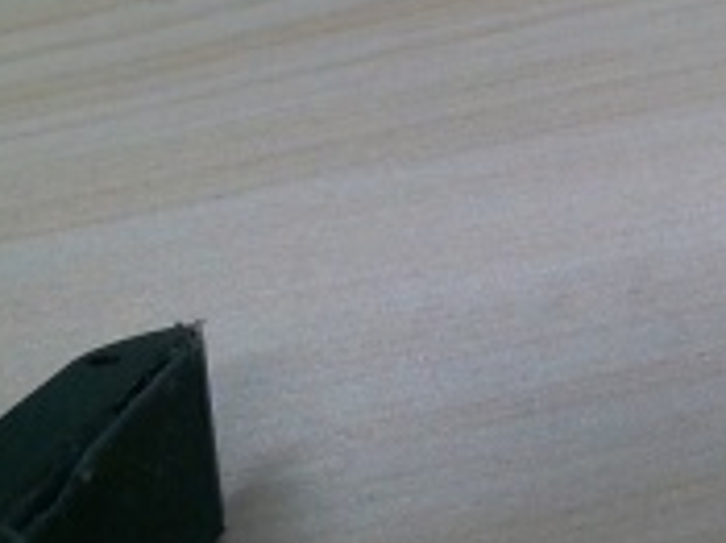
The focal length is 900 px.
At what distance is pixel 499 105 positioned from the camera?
0.427ft

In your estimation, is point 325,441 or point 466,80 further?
point 466,80

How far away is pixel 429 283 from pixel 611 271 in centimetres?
2.4

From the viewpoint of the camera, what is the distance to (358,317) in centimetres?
11.7

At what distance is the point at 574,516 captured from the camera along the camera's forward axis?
0.099 meters

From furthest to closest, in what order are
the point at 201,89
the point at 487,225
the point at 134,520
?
the point at 201,89 → the point at 487,225 → the point at 134,520

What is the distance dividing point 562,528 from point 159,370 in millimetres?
47

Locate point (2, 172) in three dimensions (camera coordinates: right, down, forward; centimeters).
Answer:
(-4.9, -1.4, 13.9)

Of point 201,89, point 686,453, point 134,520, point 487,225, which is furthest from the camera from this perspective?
point 201,89

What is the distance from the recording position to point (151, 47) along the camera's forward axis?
0.481 feet

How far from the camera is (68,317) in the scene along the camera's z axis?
0.125 m

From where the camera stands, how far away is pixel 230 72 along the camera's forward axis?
0.465 feet

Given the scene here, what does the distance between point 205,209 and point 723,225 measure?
0.070 meters

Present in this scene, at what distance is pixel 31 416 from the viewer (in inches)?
3.07

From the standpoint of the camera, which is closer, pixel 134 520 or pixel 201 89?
pixel 134 520

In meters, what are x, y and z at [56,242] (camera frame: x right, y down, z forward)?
(-0.040, -0.004, 0.131)

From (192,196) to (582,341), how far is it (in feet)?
0.189

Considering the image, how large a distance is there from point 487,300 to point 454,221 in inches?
0.51

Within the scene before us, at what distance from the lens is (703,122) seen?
123mm

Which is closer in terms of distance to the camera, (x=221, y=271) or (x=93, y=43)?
(x=221, y=271)

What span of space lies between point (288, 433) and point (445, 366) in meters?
0.020

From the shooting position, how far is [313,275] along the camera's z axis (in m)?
0.121

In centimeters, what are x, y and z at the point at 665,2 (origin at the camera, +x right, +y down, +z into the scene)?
(4.7, -4.2, 13.5)
